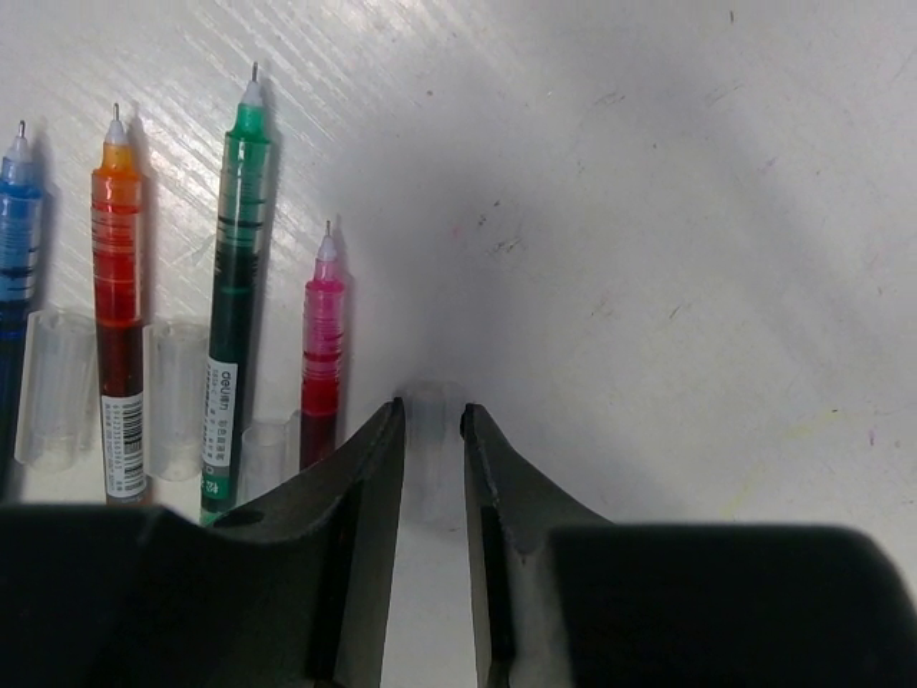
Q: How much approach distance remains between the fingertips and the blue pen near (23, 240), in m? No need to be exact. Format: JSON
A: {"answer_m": 0.01}
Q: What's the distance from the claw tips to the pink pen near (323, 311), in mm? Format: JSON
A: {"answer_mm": 41}
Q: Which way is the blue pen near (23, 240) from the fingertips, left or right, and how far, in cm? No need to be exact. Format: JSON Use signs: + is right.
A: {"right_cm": -9}
